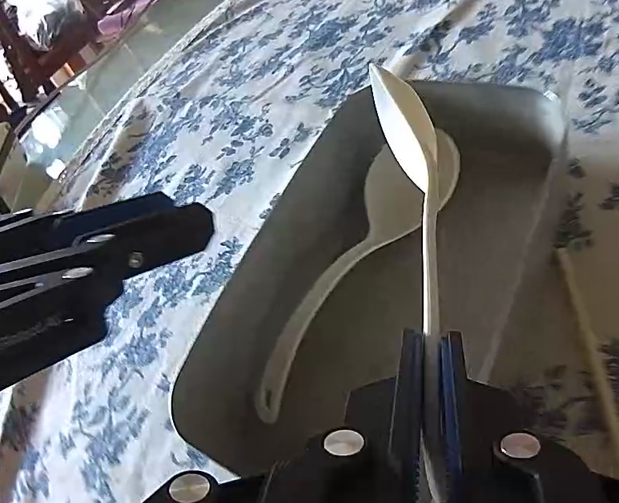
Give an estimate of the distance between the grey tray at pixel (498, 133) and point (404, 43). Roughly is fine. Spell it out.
One hundred seventy-six millimetres

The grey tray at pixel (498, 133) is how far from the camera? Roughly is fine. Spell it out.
Two hundred forty-one millimetres

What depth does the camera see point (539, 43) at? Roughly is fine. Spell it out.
Three hundred ten millimetres

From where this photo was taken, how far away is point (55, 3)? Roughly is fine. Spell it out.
One thousand five hundred four millimetres

